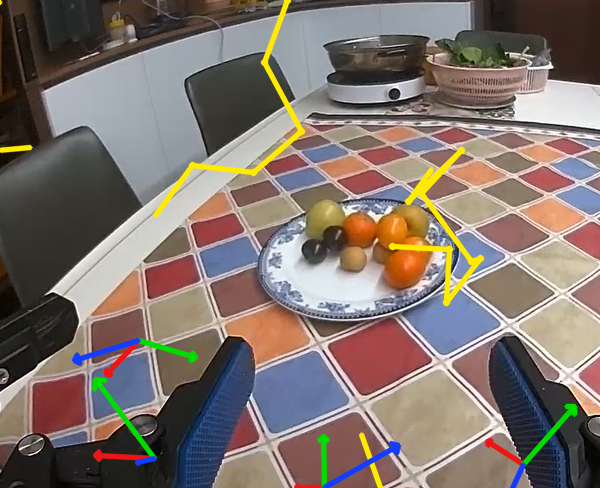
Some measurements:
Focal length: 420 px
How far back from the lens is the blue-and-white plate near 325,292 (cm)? 41.8 cm
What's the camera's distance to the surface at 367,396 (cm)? 30.9 cm
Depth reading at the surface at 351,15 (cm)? 191.8 cm
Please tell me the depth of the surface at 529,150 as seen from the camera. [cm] 63.1 cm
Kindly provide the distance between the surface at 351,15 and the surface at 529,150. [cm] 165.0 cm
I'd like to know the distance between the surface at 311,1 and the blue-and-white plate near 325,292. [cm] 219.9 cm
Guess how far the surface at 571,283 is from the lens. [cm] 35.9 cm
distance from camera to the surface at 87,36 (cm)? 129.3 cm
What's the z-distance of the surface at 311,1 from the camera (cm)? 209.4 cm
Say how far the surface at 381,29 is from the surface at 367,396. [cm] 203.0 cm
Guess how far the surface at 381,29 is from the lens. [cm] 190.0 cm
